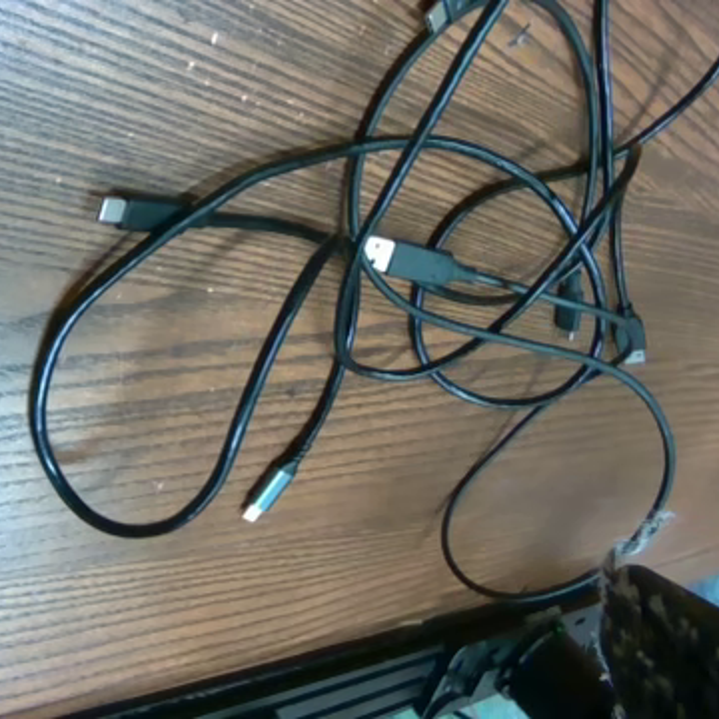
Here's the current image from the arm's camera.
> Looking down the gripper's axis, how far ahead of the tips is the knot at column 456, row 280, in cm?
The knot at column 456, row 280 is 20.4 centimetres ahead.
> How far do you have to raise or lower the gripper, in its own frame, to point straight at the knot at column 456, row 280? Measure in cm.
Shift 2.3 centimetres down.
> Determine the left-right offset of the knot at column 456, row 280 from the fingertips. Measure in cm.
Best guess: 7.2 centimetres to the right.
